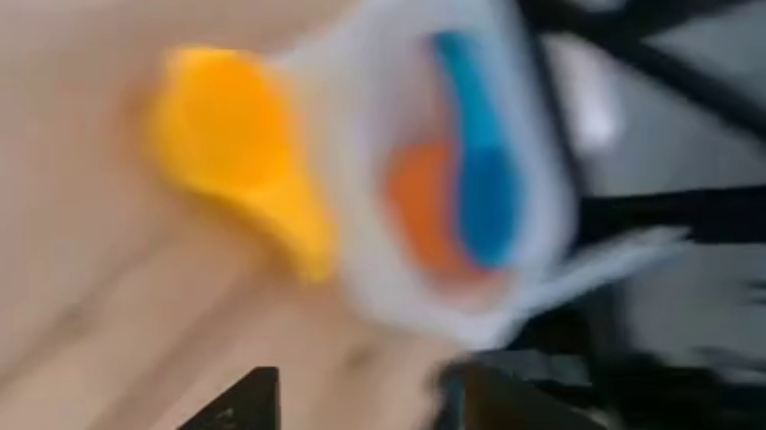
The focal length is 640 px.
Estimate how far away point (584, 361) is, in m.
0.656
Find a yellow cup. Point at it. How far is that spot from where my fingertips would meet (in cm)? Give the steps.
Where the fingertips would meet: pixel (371, 397), depth ≈ 11.0 cm
Yellow cup: pixel (224, 129), depth ≈ 29.8 cm
Forward = object depth - fingertip depth = 29.8 - 11.0 = 18.8 cm
Right of the fingertips ≈ -5.1 cm
Down from the fingertips ≈ -9.1 cm
Total distance = √(forward² + right² + down²) = √(18.8² + (-5.1)² + (-9.1)²) = 21.5 cm
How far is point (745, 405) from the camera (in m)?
0.616
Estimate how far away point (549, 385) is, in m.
0.703
